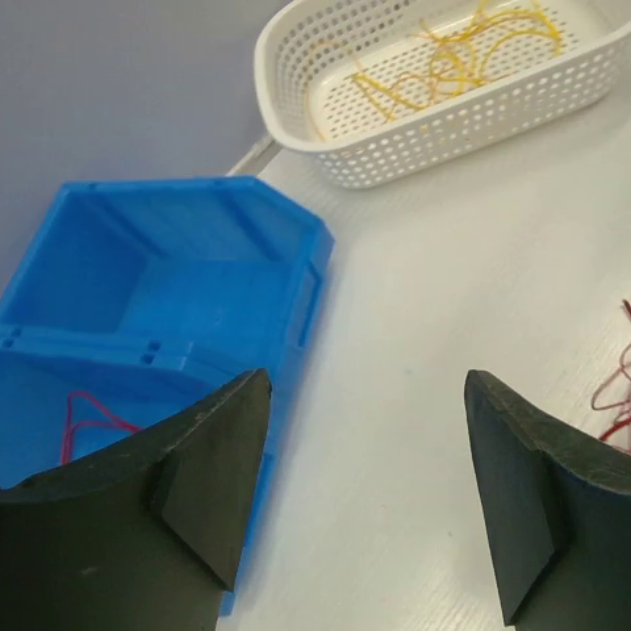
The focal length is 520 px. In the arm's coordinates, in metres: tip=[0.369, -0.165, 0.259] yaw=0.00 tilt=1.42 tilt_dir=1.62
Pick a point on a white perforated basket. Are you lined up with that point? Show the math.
White perforated basket: pixel (488, 118)
Where the gripper would land if lowered vertically: (483, 514)
Gap right in the picture ≈ 0.043 m
Gap up in the picture ≈ 0.311 m
Picture right, in the arm's axes = (cos(yaw), sin(yaw)) = (cos(0.00), sin(0.00)) = (1.000, 0.000)
Picture up, in the arm's axes = (-sin(yaw), cos(yaw)) = (0.000, 1.000)
Move = gap right · picture right + gap up · picture up = 0.043 · (1.000, 0.000) + 0.311 · (0.000, 1.000) = (0.043, 0.311) m
Goal = tip + move = (0.369, -0.165) + (0.043, 0.311) = (0.412, 0.146) m
Distance to move = √(0.043² + 0.311²) = 0.314 m
Lined up (within 0.02 m)? 0.314 ≥ 0.02, so no
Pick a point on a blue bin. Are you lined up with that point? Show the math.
Blue bin: pixel (146, 303)
Where the gripper would land if lowered vertically: (483, 514)
Gap right in the picture ≈ -0.314 m
Gap up in the picture ≈ 0.214 m
Picture right, in the arm's axes = (cos(yaw), sin(yaw)) = (cos(0.00), sin(0.00)) = (1.000, 0.000)
Picture up, in the arm's axes = (-sin(yaw), cos(yaw)) = (0.000, 1.000)
Move = gap right · picture right + gap up · picture up = -0.314 · (1.000, 0.000) + 0.214 · (0.000, 1.000) = (-0.314, 0.214) m
Goal = tip + move = (0.369, -0.165) + (-0.314, 0.214) = (0.055, 0.049) m
Distance to move = √((-0.314)² + 0.214²) = 0.380 m
Lined up (within 0.02 m)? 0.380 ≥ 0.02, so no
